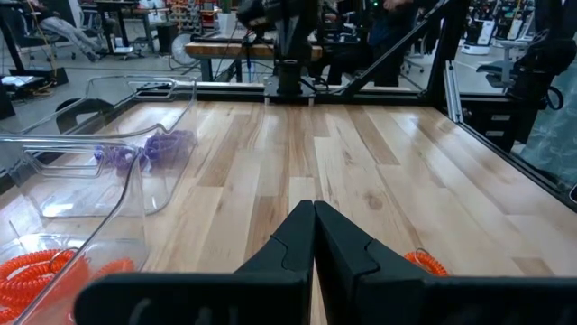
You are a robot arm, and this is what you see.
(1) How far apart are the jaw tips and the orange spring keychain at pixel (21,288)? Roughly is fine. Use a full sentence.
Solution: The distance from the fingertips to the orange spring keychain at pixel (21,288) is 25 centimeters.
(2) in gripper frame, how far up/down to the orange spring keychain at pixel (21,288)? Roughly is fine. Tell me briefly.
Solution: Go 10 centimeters down.
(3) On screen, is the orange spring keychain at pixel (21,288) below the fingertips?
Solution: Yes.
